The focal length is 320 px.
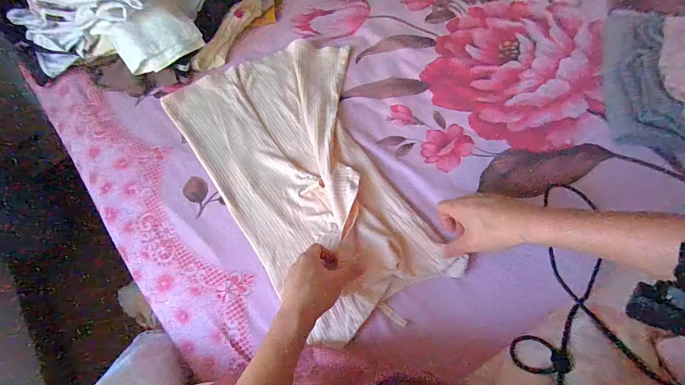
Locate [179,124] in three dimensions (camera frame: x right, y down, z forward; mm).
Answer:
(-305, -127, 603)

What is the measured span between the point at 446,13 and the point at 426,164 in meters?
0.372

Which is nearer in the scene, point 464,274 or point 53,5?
point 464,274

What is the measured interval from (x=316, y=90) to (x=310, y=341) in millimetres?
451

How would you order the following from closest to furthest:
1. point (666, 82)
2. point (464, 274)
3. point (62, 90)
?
1. point (464, 274)
2. point (666, 82)
3. point (62, 90)

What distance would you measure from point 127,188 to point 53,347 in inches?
10.58

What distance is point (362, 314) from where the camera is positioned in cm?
46.8

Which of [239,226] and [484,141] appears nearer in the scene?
[239,226]

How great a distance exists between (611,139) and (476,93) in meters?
0.246

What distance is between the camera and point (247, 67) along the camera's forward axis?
0.664 meters

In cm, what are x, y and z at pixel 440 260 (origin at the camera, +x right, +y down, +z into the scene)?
(14.7, 10.3, 48.8)

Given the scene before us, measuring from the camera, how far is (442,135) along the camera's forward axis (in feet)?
1.944

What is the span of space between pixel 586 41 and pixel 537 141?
272 mm

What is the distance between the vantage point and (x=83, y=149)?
596mm

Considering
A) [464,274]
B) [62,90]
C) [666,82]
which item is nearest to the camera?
[464,274]

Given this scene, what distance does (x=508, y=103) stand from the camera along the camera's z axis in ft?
2.013

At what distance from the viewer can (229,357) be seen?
0.469 m

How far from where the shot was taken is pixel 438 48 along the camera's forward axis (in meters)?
0.674

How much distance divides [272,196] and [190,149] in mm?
183

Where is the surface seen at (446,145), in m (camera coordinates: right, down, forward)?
(0.185, -0.084, 0.584)

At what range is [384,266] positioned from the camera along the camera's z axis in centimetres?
47.9

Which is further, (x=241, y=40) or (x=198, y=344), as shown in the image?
(x=241, y=40)

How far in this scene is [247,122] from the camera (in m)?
0.610
